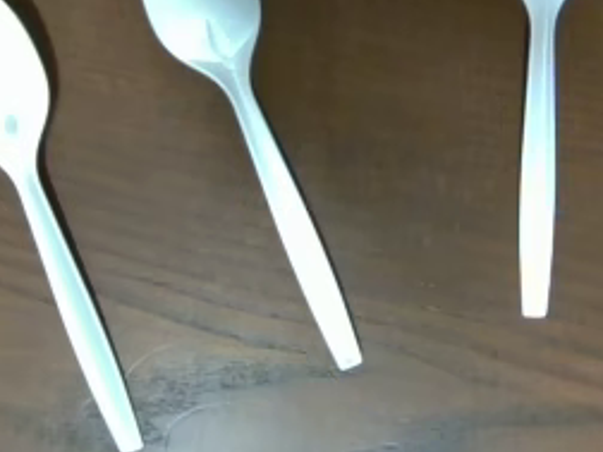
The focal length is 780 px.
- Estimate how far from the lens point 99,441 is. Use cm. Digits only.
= 26.8
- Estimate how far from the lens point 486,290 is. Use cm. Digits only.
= 26.4
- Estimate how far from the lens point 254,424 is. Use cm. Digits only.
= 26.8
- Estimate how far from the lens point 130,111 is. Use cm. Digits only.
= 26.3
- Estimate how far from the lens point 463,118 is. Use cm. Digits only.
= 26.2
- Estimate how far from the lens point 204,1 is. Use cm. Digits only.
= 25.4
